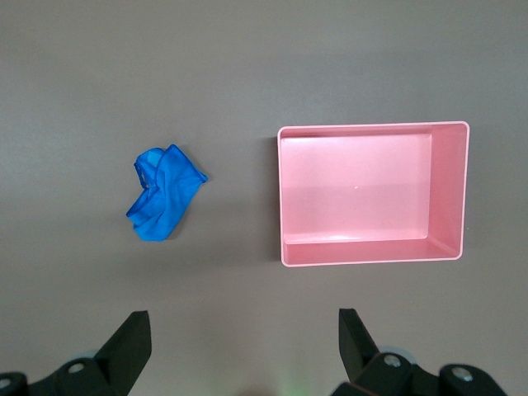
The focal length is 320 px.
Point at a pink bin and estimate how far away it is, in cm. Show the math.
Position in the image: (373, 193)
Edge pixels: (280, 196), (464, 191)
Span in the image = sqrt((464 - 280)**2 + (196 - 191)**2) = 184 px
True span ~ 32.8 cm
Distance = focal length * true span / span in the image = 320 * 32.8 / 184 = 57.0 cm
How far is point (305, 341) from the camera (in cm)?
68.2
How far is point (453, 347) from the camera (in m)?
0.687
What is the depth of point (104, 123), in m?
0.613
